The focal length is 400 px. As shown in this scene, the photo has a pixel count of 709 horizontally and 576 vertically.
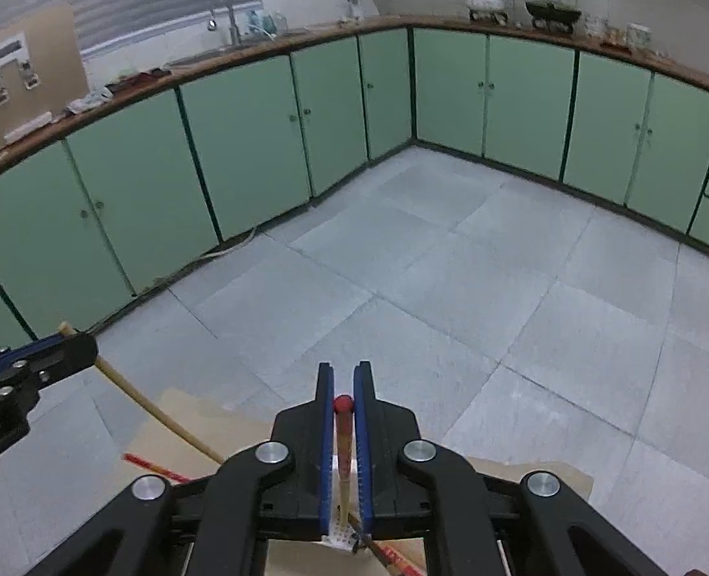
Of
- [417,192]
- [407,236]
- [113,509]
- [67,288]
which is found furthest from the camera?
[417,192]

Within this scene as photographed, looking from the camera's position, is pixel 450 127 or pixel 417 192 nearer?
pixel 417 192

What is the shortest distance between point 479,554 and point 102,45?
6.507ft

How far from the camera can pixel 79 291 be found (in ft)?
3.965

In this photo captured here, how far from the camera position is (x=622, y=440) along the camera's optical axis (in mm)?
882

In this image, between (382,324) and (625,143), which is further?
(625,143)

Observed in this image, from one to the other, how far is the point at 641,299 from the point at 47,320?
2.222 meters

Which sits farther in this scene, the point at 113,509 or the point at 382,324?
the point at 382,324

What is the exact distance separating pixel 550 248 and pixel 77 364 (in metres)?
1.673

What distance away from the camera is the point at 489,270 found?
1456 mm

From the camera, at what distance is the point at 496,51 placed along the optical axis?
64.29 inches

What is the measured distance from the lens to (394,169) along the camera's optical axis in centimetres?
213.2

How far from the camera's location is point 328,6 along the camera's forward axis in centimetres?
200.5

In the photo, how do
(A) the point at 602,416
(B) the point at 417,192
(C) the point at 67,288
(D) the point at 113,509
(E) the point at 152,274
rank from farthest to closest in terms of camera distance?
(B) the point at 417,192 > (E) the point at 152,274 > (C) the point at 67,288 > (A) the point at 602,416 > (D) the point at 113,509

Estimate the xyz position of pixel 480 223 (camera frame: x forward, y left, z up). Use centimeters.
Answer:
(168.9, -55.5, 28.0)

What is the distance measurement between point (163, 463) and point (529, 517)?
52.1 cm

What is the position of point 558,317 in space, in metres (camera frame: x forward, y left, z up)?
(1.249, -0.704, -0.106)

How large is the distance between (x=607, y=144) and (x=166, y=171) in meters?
1.901

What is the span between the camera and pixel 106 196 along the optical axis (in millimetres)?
1154

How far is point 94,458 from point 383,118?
6.684ft

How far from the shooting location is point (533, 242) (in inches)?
61.48

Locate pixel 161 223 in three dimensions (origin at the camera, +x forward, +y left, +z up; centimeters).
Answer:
(136.5, 72.6, 23.8)

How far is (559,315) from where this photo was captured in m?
1.253
